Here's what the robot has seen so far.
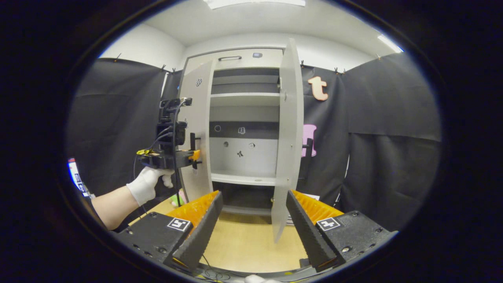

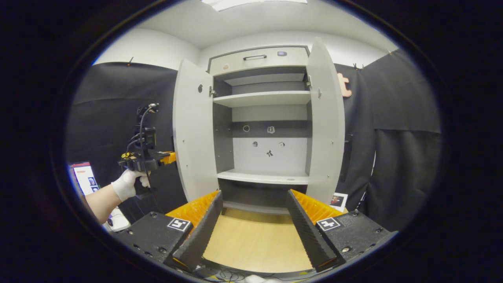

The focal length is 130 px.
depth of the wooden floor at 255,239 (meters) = 0.528
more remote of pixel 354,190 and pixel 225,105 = pixel 354,190
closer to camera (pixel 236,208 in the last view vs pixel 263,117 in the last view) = pixel 236,208 in the last view
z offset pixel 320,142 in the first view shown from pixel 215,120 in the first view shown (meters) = 0.160
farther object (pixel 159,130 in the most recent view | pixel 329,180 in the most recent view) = pixel 159,130 in the most recent view
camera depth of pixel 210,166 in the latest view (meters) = 0.604
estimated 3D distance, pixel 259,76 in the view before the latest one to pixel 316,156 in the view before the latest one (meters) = 0.903
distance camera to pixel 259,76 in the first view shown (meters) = 0.592
